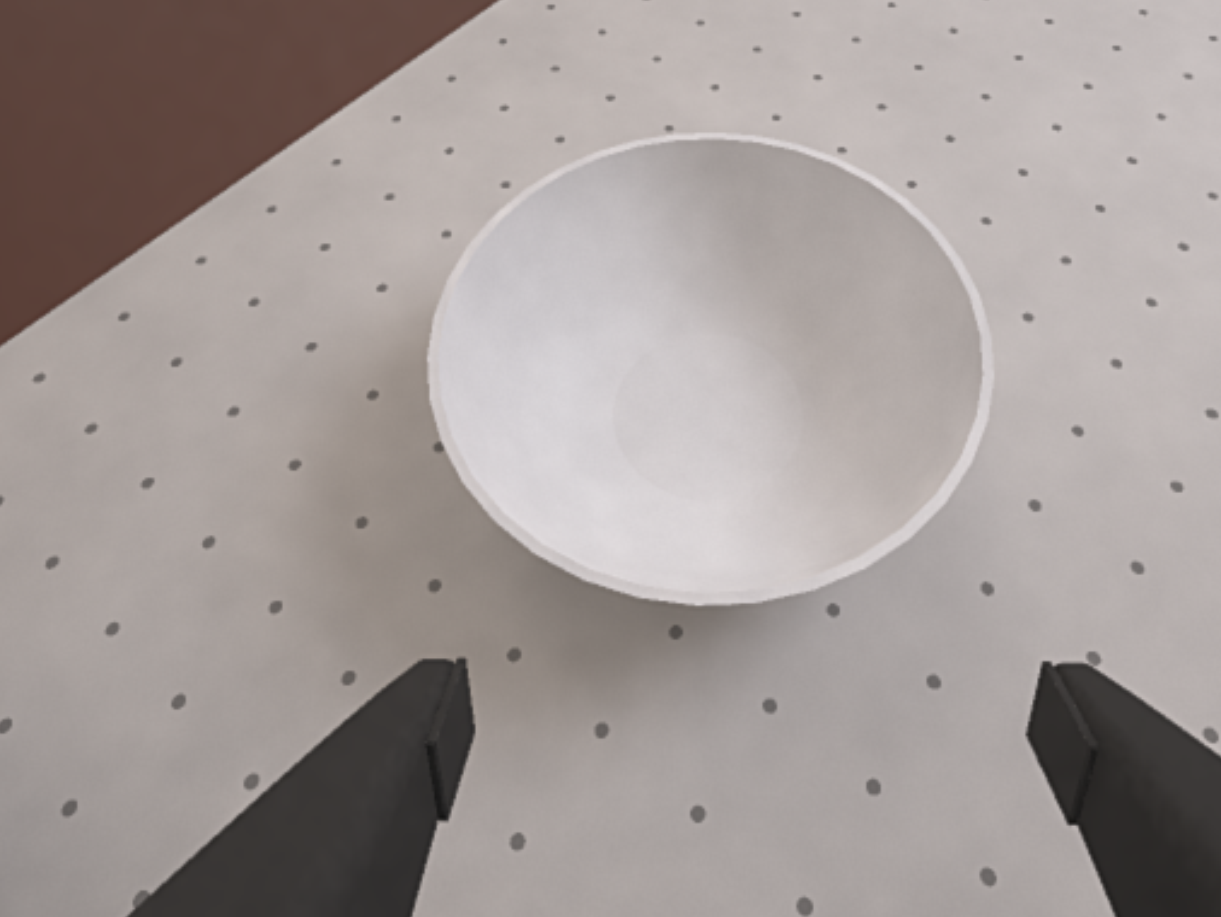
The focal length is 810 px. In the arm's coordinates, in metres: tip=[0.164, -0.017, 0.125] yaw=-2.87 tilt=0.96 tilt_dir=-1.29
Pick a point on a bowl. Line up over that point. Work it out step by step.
Bowl: pixel (710, 368)
Spot straight below the gripper: (729, 773)
Gap right in the picture ~ -0.004 m
Gap up in the picture ~ 0.129 m
Picture right, in the arm's axes = (cos(yaw), sin(yaw)) = (cos(-2.87), sin(-2.87)) = (-0.963, -0.268)
Picture up, in the arm's axes = (-sin(yaw), cos(yaw)) = (0.268, -0.963)
Move = gap right * picture right + gap up * picture up = -0.004 * (-0.963, -0.268) + 0.129 * (0.268, -0.963) = (0.038, -0.123) m
New position = tip + move = (0.164, -0.017) + (0.038, -0.123) = (0.202, -0.140) m
Length of the move = sqrt(0.038**2 + (-0.123)**2) = 0.129 m
Lined up to begin with (within 0.02 m)? 0.129 >= 0.02, so no
